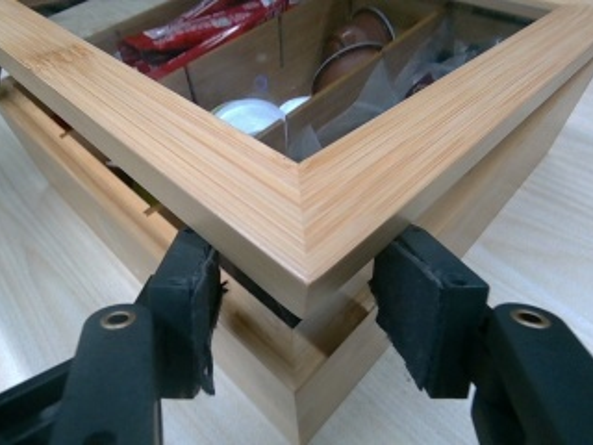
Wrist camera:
Looking through the camera, the point at (473, 197) is about six inches away.
Out of the point at (419, 193) and the point at (406, 412), closest to the camera is the point at (419, 193).
Taking depth into account, the point at (269, 366) and the point at (406, 412) are four inches apart.
For the point at (555, 290) versus the point at (269, 366), closer to the camera is the point at (269, 366).
